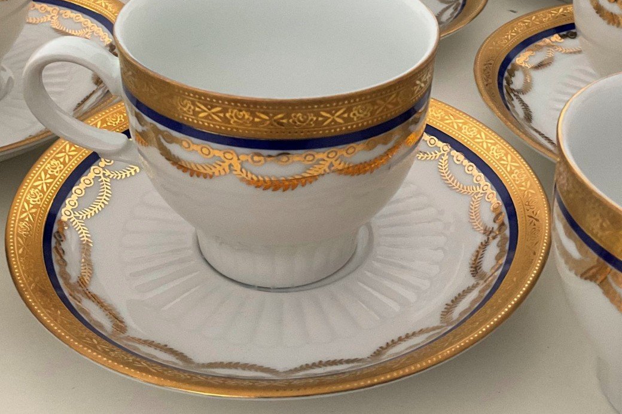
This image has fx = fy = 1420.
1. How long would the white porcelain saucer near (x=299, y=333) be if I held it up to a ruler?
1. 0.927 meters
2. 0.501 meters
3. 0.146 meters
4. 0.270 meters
3
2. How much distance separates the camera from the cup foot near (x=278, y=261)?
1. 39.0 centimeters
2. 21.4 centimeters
1
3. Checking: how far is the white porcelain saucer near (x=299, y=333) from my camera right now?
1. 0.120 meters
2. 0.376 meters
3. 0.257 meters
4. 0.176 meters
2
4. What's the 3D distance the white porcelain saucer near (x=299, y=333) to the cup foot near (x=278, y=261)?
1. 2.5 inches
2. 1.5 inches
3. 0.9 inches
3
